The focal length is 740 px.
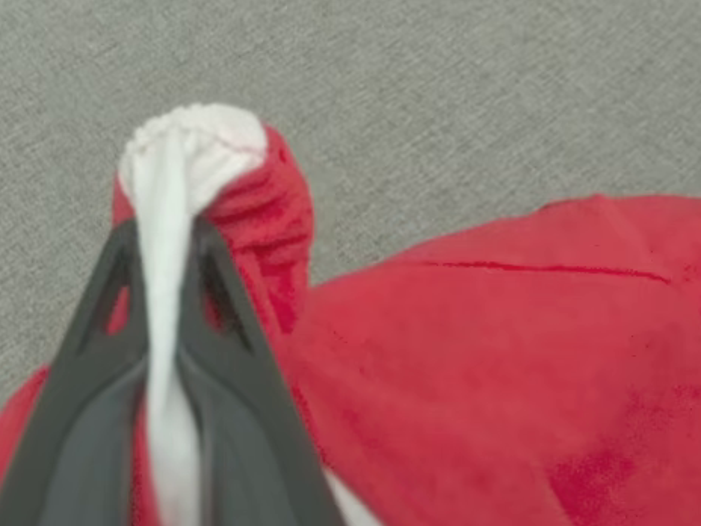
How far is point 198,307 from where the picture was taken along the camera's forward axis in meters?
0.08

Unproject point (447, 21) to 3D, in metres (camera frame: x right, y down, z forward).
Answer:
(0.032, -0.080, 0.255)

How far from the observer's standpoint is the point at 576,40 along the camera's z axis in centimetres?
25.9

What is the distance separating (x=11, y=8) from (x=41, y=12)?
0.041ft

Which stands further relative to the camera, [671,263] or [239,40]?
[239,40]

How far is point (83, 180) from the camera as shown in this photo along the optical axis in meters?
0.20

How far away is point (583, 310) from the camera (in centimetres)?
14.2

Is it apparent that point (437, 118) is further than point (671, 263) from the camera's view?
Yes

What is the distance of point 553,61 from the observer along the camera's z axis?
0.828ft

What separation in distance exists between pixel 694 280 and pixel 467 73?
0.335ft

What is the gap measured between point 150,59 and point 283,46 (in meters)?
0.04

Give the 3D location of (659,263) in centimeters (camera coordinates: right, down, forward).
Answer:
(5.6, -0.1, 15.7)

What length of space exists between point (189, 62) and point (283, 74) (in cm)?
3.1

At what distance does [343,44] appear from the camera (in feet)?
0.80

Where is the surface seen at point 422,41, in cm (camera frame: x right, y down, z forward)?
(2.3, -7.3, 24.9)

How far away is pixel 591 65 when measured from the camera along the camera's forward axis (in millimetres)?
254

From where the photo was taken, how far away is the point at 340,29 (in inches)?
9.72

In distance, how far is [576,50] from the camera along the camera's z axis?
25.7cm

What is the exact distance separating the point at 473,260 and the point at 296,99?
0.332 ft
